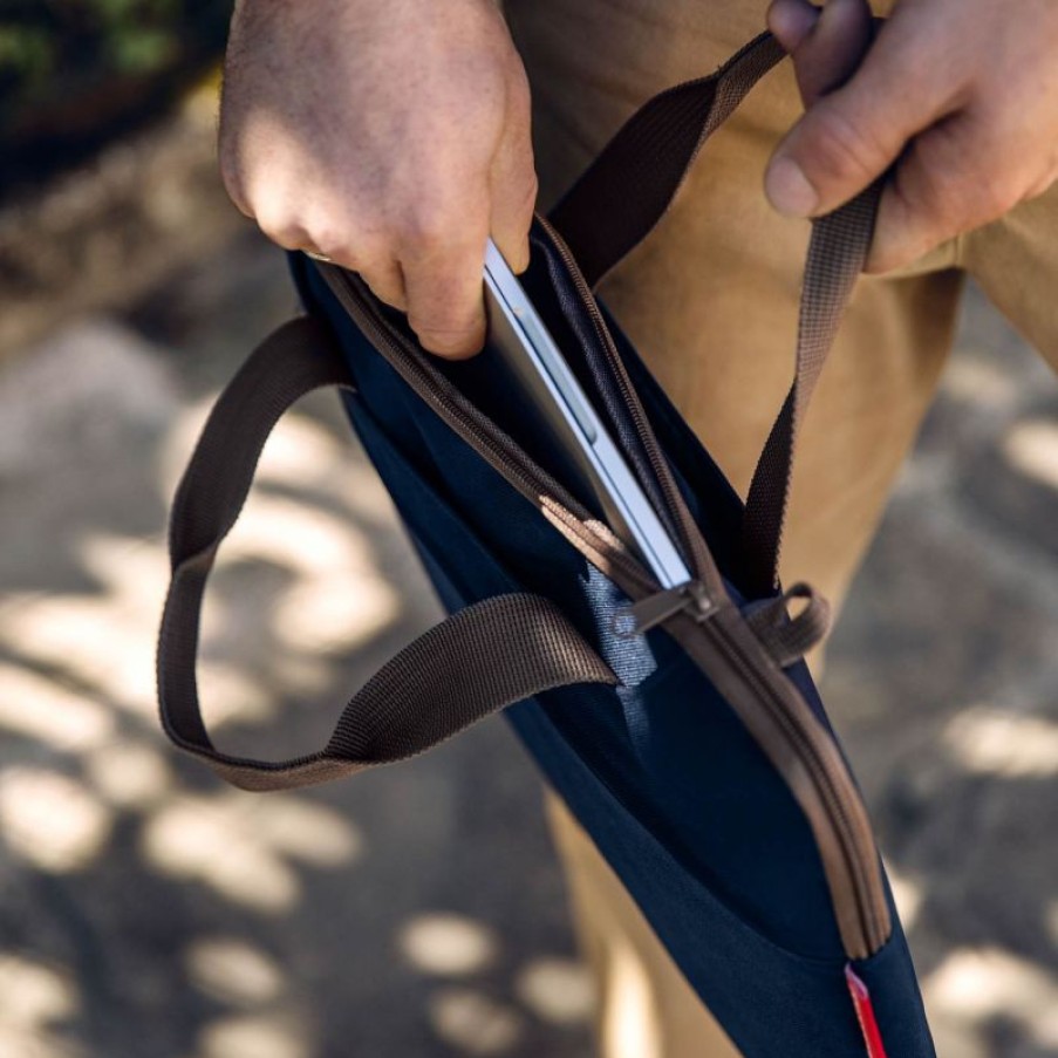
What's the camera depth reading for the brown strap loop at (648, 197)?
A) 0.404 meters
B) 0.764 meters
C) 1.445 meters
B)
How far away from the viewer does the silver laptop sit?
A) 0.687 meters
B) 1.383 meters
A)
